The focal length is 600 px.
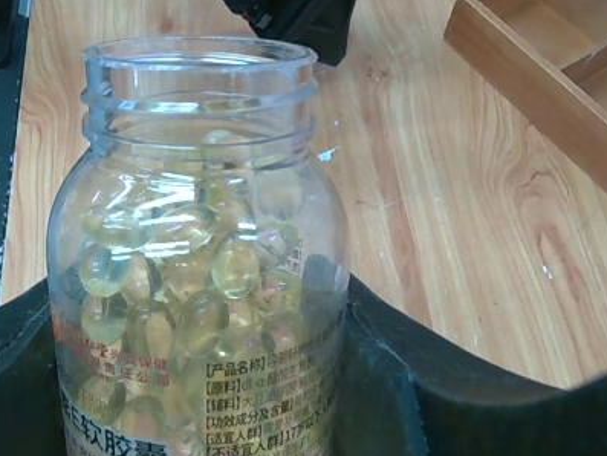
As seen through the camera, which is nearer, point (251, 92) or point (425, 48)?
point (251, 92)

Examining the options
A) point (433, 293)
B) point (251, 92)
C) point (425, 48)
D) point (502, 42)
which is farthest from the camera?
point (425, 48)

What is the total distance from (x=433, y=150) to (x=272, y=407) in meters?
0.360

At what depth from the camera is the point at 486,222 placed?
409 mm

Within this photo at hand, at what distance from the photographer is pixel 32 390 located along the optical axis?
0.092 m

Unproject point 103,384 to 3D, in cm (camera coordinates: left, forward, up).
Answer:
(3.0, 8.7, -2.3)

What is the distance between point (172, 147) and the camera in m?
0.081

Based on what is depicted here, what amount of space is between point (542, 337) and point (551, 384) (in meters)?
0.028

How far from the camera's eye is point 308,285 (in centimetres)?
9.1

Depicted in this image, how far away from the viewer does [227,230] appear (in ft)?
0.275

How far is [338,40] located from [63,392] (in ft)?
1.102

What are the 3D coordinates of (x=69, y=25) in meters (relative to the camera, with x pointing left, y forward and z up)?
(0.192, 0.461, 0.167)

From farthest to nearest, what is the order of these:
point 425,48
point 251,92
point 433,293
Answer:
point 425,48 > point 433,293 > point 251,92

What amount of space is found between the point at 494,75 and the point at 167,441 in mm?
417

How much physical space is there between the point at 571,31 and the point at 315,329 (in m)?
0.460

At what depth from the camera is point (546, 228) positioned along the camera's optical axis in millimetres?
409

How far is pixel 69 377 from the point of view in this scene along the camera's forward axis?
9.2 centimetres

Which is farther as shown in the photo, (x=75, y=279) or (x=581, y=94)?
(x=581, y=94)

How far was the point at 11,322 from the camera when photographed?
9.4 centimetres

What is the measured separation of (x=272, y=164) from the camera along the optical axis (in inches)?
3.41

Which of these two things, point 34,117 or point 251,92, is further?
point 34,117

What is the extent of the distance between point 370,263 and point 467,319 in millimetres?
66

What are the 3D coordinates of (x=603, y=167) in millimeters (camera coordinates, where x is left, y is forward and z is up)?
(-195, 411, 40)
